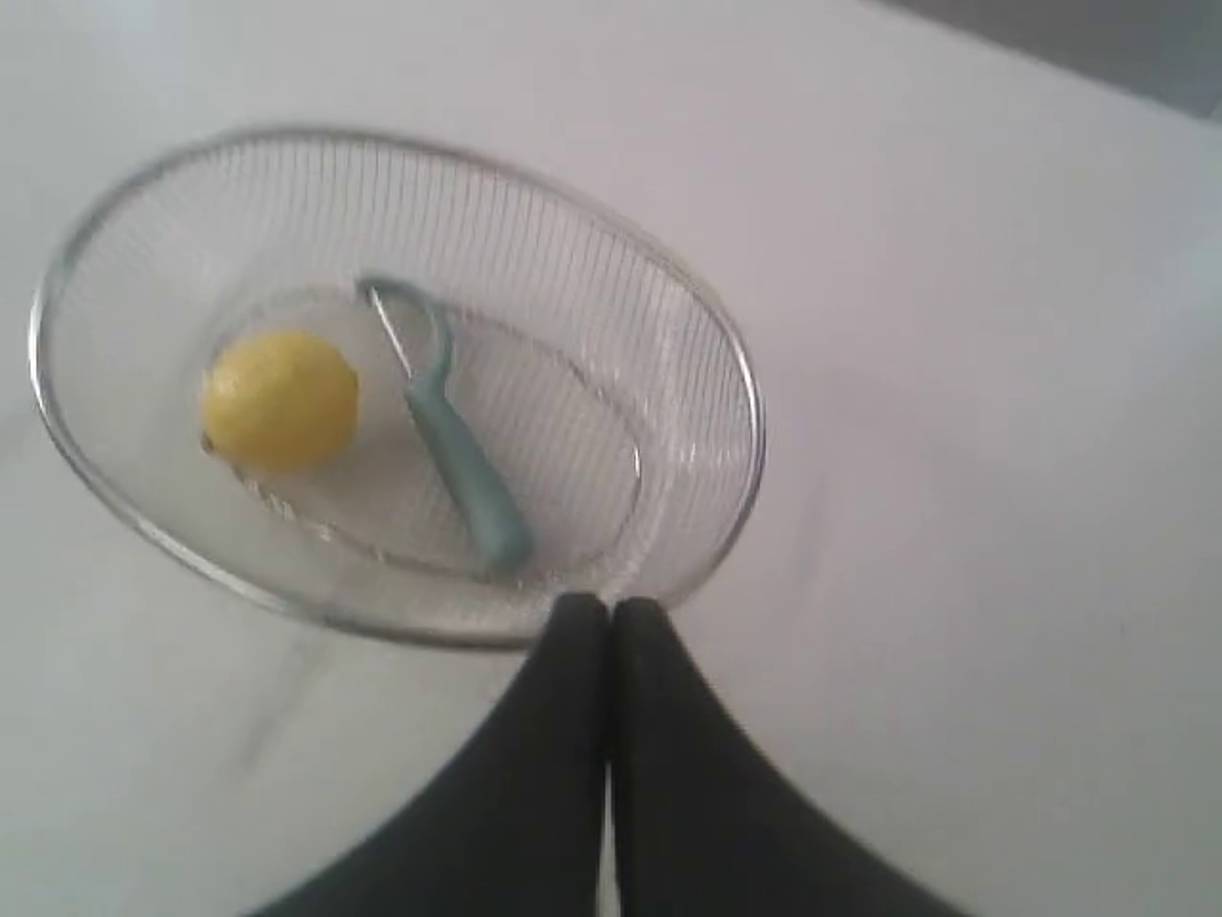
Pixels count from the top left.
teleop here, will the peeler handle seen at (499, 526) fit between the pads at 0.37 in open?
Nope
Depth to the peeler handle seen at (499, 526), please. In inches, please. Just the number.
16.0
